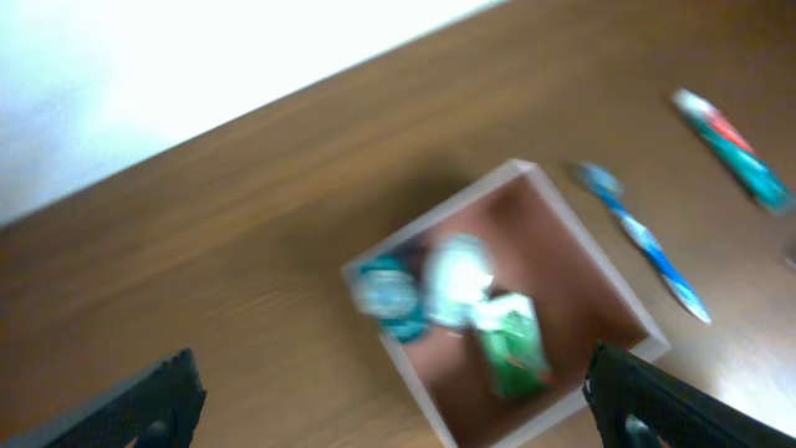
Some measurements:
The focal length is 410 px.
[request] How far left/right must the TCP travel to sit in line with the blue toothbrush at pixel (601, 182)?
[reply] Taken left-right from the claw, the blue toothbrush at pixel (601, 182) is located 222 millimetres right.
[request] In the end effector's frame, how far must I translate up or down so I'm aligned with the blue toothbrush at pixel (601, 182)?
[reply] For the arm to point straight at the blue toothbrush at pixel (601, 182), its up/down shift in the tool frame is 81 millimetres down.
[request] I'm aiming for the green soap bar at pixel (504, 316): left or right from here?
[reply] In the photo, the green soap bar at pixel (504, 316) is found to the right of the gripper.
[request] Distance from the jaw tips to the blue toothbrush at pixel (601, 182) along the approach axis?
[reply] In the pointing direction, the distance still to close between the jaws and the blue toothbrush at pixel (601, 182) is 348 millimetres.
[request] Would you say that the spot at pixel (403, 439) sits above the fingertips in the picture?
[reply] No.
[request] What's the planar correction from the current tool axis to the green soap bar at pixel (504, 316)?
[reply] To center the green soap bar at pixel (504, 316) on the tool axis, the gripper moves 104 millimetres right and 187 millimetres down.
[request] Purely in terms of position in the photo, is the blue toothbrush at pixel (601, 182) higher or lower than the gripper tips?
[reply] The blue toothbrush at pixel (601, 182) is higher in the photo.
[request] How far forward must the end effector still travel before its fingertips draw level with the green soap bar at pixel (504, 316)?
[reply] The forward offset of the green soap bar at pixel (504, 316) from the gripper's fingertips along the gripper's axis is 250 millimetres.
